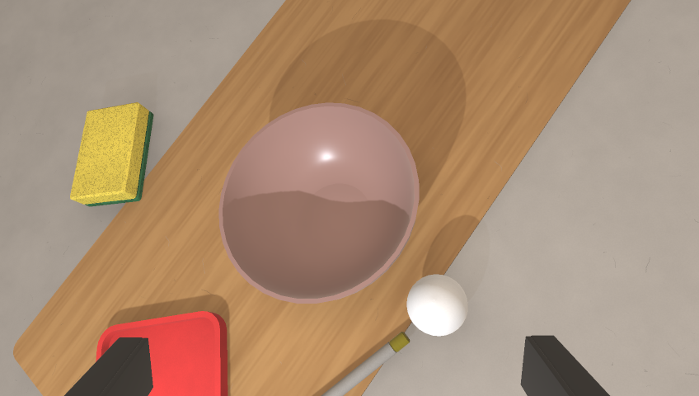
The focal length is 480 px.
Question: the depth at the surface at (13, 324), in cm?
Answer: Approximately 43.4 centimeters.

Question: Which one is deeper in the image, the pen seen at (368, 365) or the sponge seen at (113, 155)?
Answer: The sponge is further.

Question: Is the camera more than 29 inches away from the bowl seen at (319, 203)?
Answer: no

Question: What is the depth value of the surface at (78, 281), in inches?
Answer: I'd estimate 16.8 inches.

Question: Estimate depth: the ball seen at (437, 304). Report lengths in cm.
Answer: The camera is 29.8 centimeters from the ball seen at (437, 304).

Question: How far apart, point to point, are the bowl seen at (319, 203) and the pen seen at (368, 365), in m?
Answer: approx 0.129 meters

